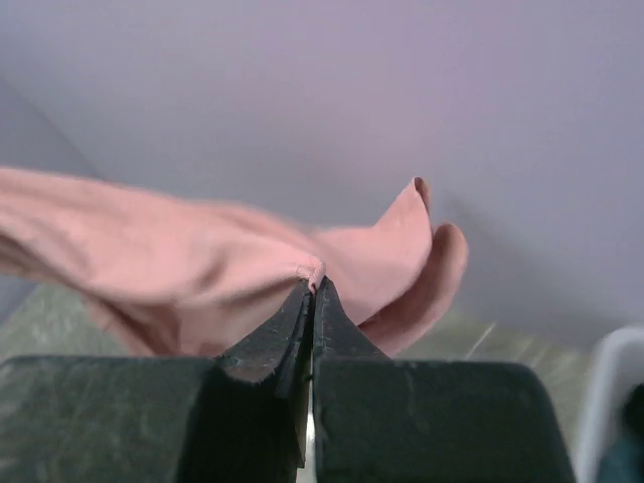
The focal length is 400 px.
- depth reading for the point at 296,107 (metres): 0.354
- lens-to-point at 503,176 distance (metres): 0.305
- the point at 621,65 depth from viewpoint (metres): 0.200
- the point at 257,412 camera distance (metres): 0.050
- the point at 553,256 depth from viewpoint (metres): 0.357
